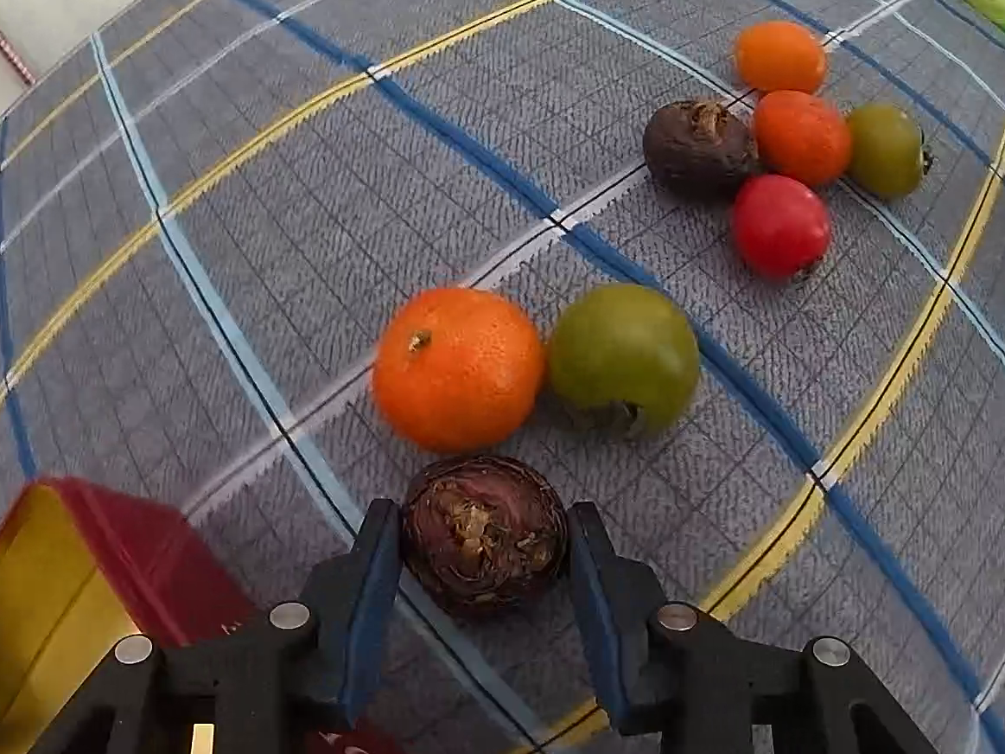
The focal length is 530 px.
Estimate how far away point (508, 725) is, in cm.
10.9
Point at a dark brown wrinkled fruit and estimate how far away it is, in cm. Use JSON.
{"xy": [483, 549], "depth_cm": 10.3}
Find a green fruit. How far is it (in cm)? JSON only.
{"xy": [622, 358], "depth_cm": 11.0}
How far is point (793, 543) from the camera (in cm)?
11.6
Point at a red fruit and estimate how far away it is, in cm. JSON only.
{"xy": [778, 225], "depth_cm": 12.5}
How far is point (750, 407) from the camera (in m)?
0.13
